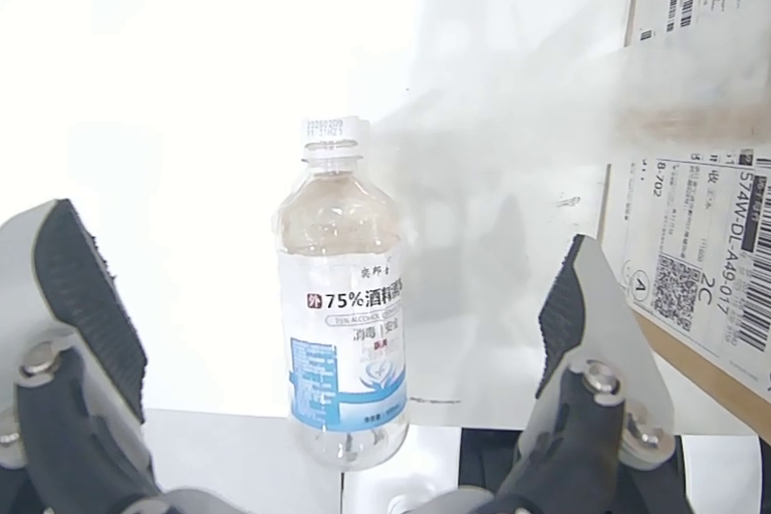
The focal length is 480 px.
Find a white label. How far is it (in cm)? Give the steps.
Pixel: (341, 305)
Endpoints: (286, 343), (403, 339)
Size in the image = sqrt((403 - 286)^2 + (343 - 339)^2) = 117 px
True size ≈ 5.6 cm
Distance = focal length * true size / size in the image = 480 * 5.6 / 117 = 23.0 cm
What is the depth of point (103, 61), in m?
0.27
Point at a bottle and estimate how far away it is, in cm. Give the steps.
Pixel: (336, 228)
Endpoints: (332, 118), (352, 469)
Size in the image = sqrt((352 - 332)^2 + (469 - 118)^2) = 352 px
True size ≈ 17.1 cm
Distance = focal length * true size / size in the image = 480 * 17.1 / 352 = 23.3 cm
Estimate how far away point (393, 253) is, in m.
0.22
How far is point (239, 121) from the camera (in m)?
0.28
